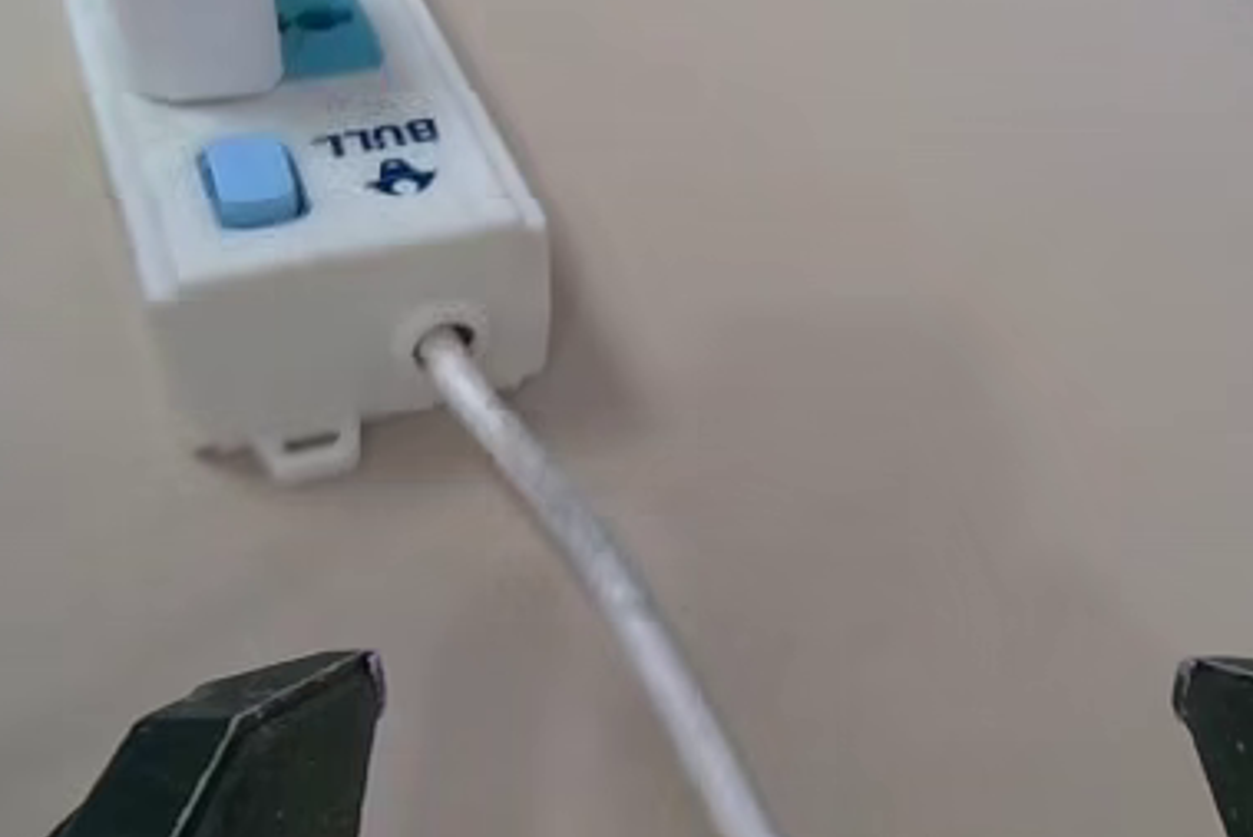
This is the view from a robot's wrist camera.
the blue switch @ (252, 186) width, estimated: 13 mm
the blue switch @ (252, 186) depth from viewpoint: 193 mm
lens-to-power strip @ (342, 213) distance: 197 mm
